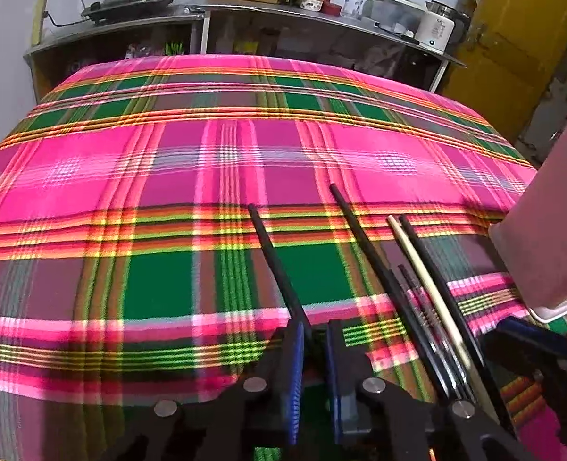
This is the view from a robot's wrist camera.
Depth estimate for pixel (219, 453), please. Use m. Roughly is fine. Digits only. 0.05
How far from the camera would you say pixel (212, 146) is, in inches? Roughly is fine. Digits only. 8
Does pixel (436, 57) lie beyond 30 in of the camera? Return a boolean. True
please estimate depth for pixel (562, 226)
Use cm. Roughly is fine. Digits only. 13
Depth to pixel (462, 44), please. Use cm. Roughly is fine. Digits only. 97
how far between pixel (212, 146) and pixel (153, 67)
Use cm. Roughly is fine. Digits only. 24
